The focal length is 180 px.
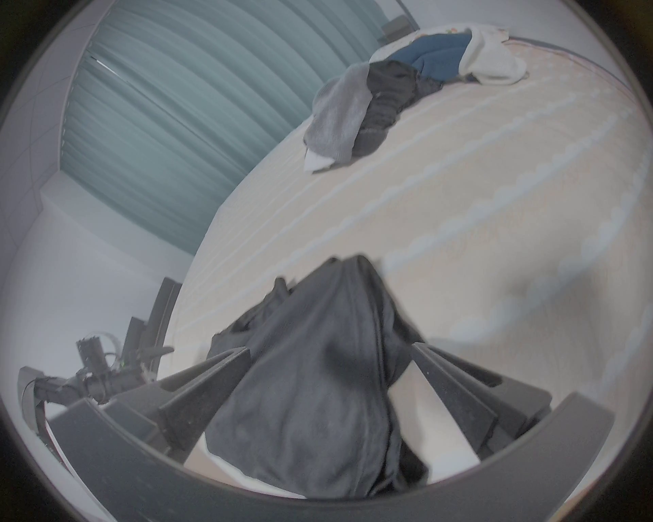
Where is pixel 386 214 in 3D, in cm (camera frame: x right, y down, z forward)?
(6.2, -4.9, 17.4)

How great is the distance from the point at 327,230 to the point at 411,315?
14.5 cm

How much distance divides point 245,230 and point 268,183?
20.1cm

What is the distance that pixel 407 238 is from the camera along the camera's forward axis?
14.7 cm

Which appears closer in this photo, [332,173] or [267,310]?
[267,310]

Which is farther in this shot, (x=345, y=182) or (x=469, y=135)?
(x=345, y=182)

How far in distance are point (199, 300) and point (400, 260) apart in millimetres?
593

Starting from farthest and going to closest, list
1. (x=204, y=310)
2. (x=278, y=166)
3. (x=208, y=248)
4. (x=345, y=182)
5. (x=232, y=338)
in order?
(x=208, y=248) → (x=278, y=166) → (x=204, y=310) → (x=345, y=182) → (x=232, y=338)

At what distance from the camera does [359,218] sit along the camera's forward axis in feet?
0.646

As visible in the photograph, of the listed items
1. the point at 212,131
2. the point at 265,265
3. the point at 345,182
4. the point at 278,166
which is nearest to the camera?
the point at 345,182

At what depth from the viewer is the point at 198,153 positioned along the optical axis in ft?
3.926

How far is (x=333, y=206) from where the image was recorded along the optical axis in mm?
240

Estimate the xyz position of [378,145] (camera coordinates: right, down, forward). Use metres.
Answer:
(0.083, -0.183, 0.243)

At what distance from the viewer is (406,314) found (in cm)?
12.0

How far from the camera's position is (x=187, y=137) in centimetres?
106.3

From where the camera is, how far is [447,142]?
0.529ft

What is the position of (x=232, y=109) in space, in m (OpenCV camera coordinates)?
(-0.724, -1.166, 0.989)

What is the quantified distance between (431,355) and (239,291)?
320 mm

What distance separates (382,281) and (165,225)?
2.614 meters

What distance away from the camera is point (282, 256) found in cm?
26.1

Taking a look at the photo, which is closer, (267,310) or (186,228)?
(267,310)

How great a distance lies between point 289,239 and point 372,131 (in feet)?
0.707

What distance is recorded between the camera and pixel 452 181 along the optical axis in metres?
0.139
